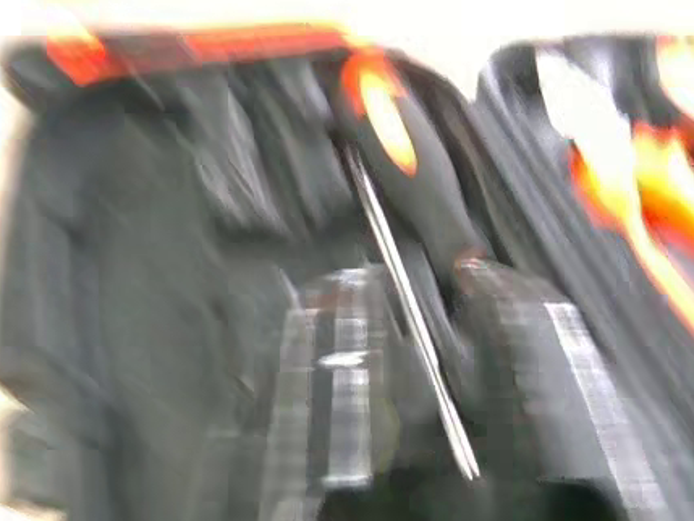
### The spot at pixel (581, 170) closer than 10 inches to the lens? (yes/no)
yes

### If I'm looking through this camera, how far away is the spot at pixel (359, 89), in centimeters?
around 20.8 centimeters

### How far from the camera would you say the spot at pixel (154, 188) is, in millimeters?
around 188 millimeters

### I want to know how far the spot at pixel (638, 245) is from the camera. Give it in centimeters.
around 18.8 centimeters

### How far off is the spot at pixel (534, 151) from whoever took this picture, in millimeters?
around 202 millimeters

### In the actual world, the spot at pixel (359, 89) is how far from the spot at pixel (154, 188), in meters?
around 0.073 meters

